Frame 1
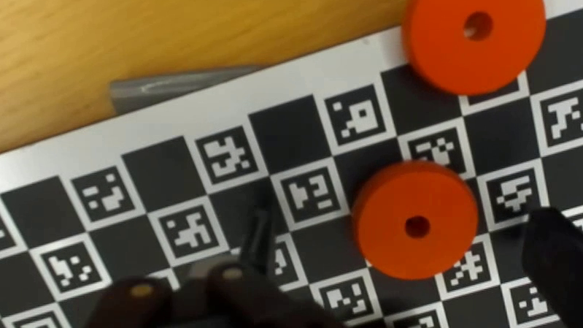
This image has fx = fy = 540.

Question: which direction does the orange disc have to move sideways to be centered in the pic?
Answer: left

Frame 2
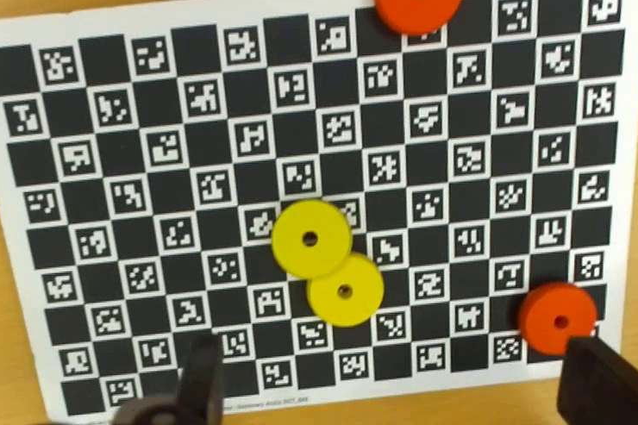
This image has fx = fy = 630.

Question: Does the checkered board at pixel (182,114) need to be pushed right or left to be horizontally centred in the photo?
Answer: right

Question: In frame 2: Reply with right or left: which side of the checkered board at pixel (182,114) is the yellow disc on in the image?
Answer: right

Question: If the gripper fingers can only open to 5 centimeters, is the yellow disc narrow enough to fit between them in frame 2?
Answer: yep

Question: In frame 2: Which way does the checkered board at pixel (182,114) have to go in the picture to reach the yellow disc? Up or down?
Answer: down

